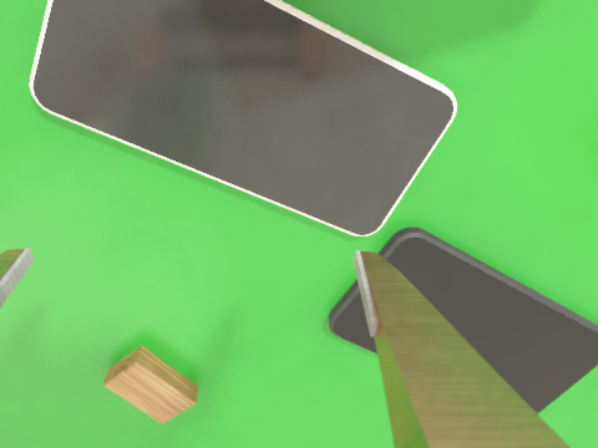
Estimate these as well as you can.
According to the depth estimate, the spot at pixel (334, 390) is 30.2 cm from the camera.
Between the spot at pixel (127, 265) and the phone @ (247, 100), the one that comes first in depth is the phone @ (247, 100).
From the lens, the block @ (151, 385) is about 27.2 cm away.
